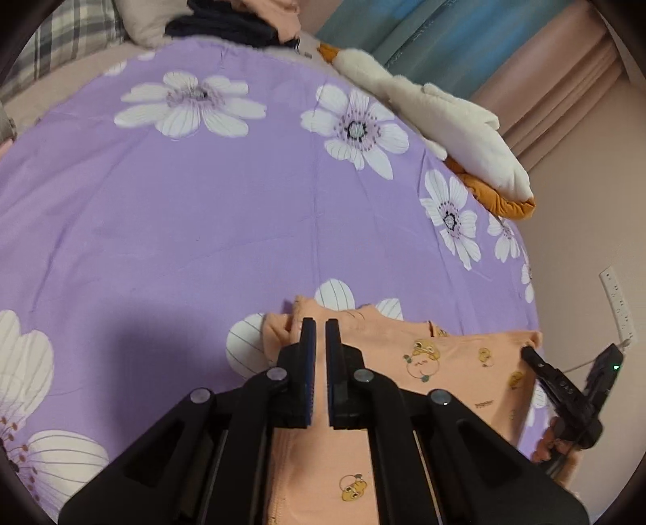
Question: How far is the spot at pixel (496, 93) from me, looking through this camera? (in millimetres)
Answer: It's about 858 millimetres away.

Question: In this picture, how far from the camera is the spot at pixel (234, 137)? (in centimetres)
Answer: I'd say 28.5 centimetres.

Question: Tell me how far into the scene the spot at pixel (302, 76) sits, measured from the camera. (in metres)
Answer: Around 0.407 metres.

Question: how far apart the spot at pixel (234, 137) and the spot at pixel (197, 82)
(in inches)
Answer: approx 7.2 inches

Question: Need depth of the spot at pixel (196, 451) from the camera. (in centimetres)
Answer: Approximately 4.2 centimetres.

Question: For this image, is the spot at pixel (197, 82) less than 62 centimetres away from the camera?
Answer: yep

